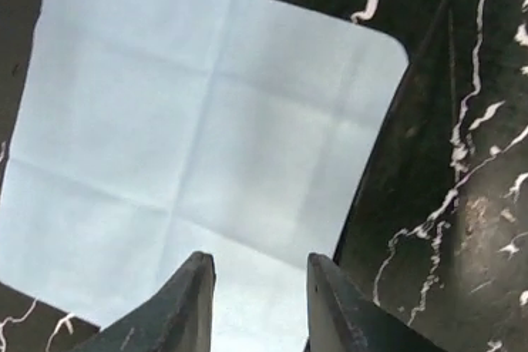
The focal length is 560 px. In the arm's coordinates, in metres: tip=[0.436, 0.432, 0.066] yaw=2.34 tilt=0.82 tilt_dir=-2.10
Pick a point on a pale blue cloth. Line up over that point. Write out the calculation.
Pale blue cloth: pixel (198, 116)
Spot straight below the gripper: (299, 227)
Offset right in the image ≈ -0.036 m
Offset up in the image ≈ 0.039 m
Image right, in the arm's axes = (cos(yaw), sin(yaw)) = (cos(2.34), sin(2.34)) = (-0.696, 0.718)
Image up, in the arm's axes = (-sin(yaw), cos(yaw)) = (-0.718, -0.696)
Move = offset right · image right + offset up · image up = -0.036 · (-0.696, 0.718) + 0.039 · (-0.718, -0.696) = (-0.003, -0.053) m
Target = tip + move = (0.436, 0.432) + (-0.003, -0.053) = (0.433, 0.379) m
Distance to move = √((-0.003)² + (-0.053)²) = 0.053 m
Lined up before moving (within 0.02 m)? 0.053 ≥ 0.02, so no
